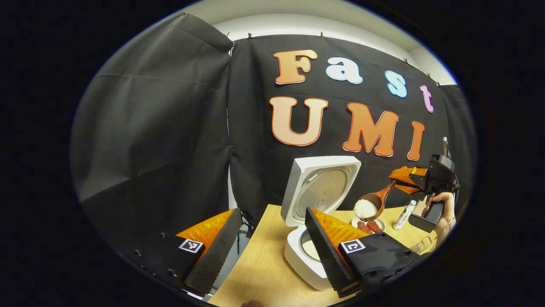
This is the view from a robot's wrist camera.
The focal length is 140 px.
**Question:** Measure point <318, 172> to the plate at <368, 226>, straight line. In m, please. Just the number.
**Answer:** 0.576

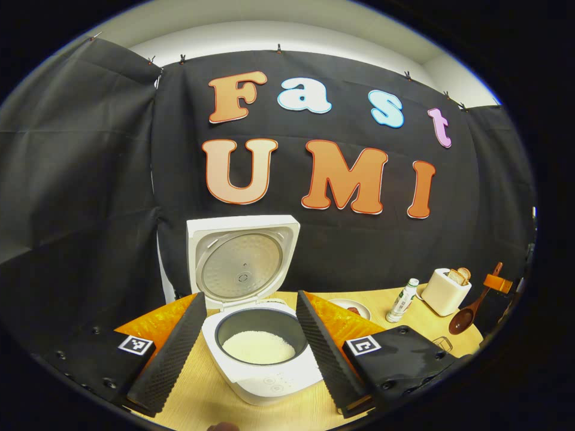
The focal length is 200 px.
**Question:** Measure the open rice cooker at <260, 352> to point <160, 253>, straight line. In m, please. Just the number.
**Answer:** 0.768

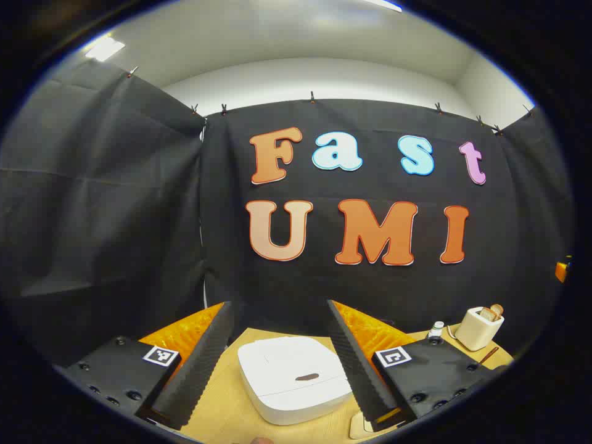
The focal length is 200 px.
**Question:** Measure point <197, 145> to point <256, 76>, straight line. In m, please. Just the number.
**Answer:** 0.626

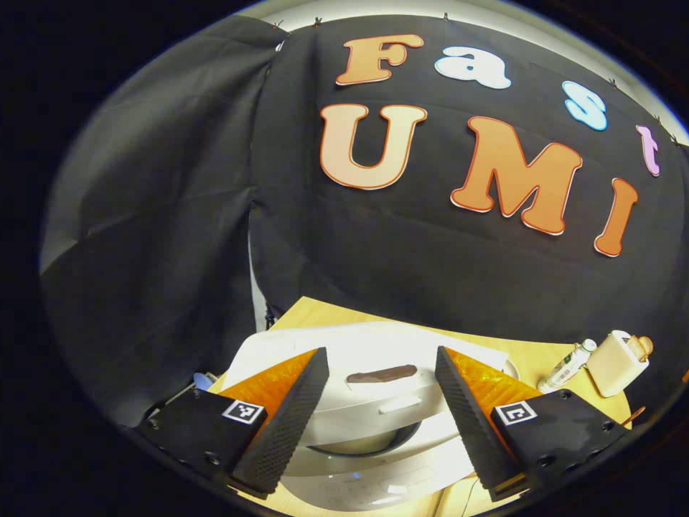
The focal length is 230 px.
**Question:** Measure point <493, 297> to point <368, 239>, straight line. In m, please. Just the number.
**Answer:** 0.428

